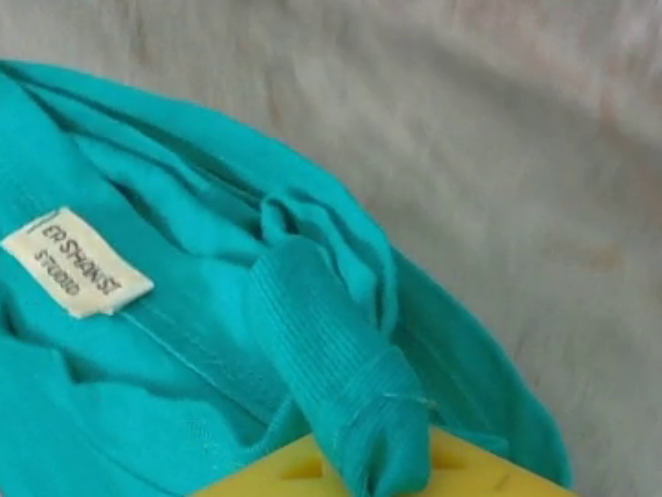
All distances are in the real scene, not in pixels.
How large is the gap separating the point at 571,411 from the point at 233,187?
0.12 meters

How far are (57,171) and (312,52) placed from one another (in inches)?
5.88

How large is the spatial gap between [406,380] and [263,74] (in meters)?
0.24

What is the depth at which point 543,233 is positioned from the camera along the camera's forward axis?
0.22m

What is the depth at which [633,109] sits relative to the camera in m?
0.21

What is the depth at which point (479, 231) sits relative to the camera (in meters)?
0.23

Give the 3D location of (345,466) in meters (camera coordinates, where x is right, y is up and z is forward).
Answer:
(0.002, -0.022, 0.074)

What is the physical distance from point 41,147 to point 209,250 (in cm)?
5.7

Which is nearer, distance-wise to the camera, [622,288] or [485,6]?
[622,288]

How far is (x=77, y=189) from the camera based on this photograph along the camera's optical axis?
0.15 m

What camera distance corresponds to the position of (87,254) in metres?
0.14

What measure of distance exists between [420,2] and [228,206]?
0.15 metres

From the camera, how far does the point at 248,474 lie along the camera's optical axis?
81mm

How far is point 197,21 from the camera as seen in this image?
0.33 metres

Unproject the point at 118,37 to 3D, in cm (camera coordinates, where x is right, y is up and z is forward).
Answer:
(-10.6, 10.6, 35.5)

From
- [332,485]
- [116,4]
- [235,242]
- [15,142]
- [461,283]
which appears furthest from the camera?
[116,4]

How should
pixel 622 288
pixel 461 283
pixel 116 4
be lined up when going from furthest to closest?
pixel 116 4, pixel 461 283, pixel 622 288

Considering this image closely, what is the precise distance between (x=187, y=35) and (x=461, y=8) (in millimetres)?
137

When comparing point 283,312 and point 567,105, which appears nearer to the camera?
point 283,312

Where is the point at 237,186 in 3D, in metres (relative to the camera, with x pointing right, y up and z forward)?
(-0.019, 0.013, 0.145)

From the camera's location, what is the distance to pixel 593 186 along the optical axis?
0.701 ft

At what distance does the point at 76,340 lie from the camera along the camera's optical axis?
0.14 m
